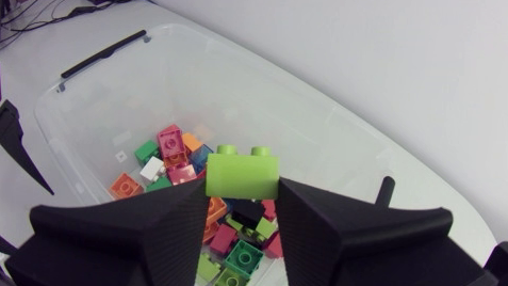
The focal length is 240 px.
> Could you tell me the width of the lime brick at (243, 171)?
2.0cm
